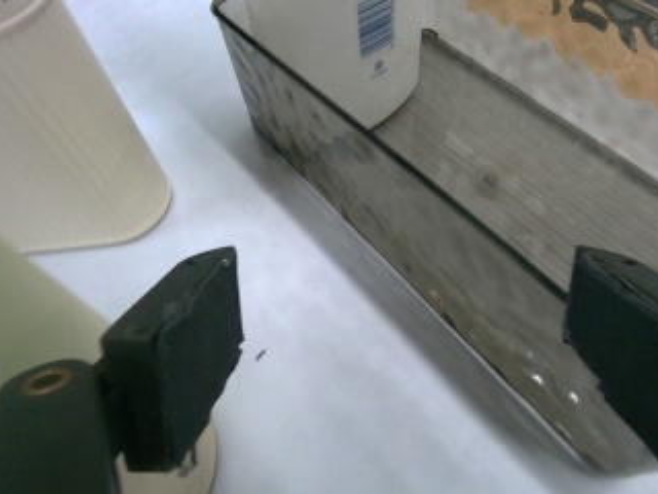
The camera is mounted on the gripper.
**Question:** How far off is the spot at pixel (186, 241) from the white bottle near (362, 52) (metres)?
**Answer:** 0.130m

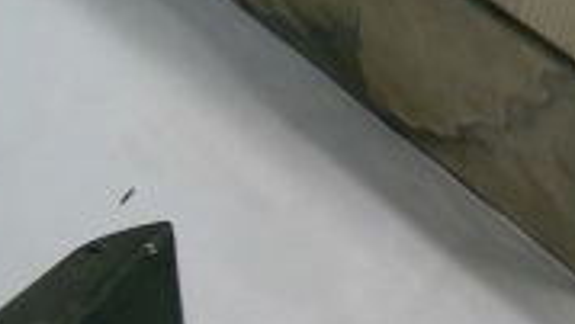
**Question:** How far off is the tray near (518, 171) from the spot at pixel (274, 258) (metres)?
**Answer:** 0.074m

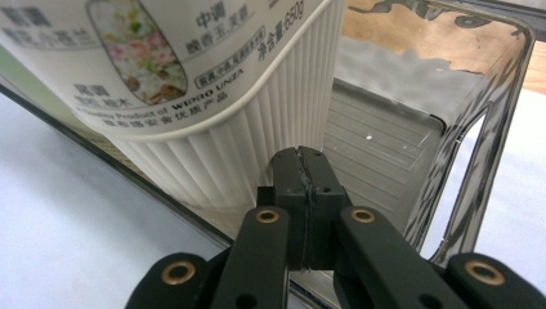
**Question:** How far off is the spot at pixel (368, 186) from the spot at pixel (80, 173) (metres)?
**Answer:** 0.195m

